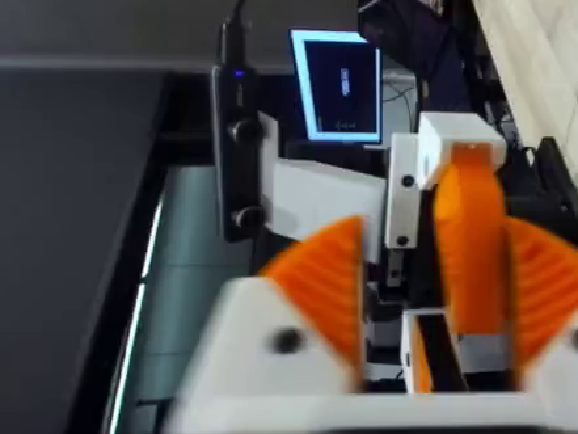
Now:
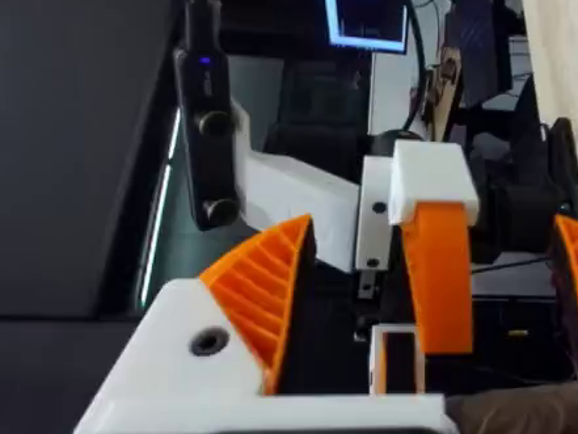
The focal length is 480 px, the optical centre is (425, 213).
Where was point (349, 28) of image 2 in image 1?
[326, 124]
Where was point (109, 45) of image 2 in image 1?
[90, 162]
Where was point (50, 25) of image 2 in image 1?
[31, 149]
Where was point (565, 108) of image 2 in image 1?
[548, 128]
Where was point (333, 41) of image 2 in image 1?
[312, 137]
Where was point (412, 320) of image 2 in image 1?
[440, 302]
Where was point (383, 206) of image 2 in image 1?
[411, 178]
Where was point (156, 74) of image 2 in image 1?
[136, 185]
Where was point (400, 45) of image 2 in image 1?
[375, 135]
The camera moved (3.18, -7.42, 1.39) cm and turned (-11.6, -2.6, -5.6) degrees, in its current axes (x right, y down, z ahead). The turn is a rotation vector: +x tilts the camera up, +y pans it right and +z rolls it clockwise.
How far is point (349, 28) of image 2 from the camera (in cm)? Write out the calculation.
In image 1: (326, 124)
Lens distortion: small
Without the rotation = (326, 124) rotated by (11.6, 2.6, 5.6) degrees = (358, 10)
Disparity in y = 10 − 28 = -18 px
Pixels from centre = 10 − 213 = -203 px
Depth = (focal length × move down − pixels from centre × move ahead) / disparity = (480 × (-7.42) − (-203) × 1.39) / (-18) = (-3561.6 − (-282.17)) / (-18) = -3279.43 / (-18) = 182.2 cm
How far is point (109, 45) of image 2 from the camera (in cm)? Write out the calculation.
In image 1: (90, 162)
Lens distortion: small
Without the rotation = (90, 162) rotated by (11.6, 2.6, 5.6) degrees = (117, 31)
Disparity in y = 31 − 45 = -14 px
Pixels from centre = 31 − 213 = -182 px
Depth = (focal length × move down − pixels from centre × move ahead) / disparity = (480 × (-7.42) − (-182) × 1.39) / (-14) = (-3561.6 − (-252.98)) / (-14) = -3308.62 / (-14) = 236.3 cm
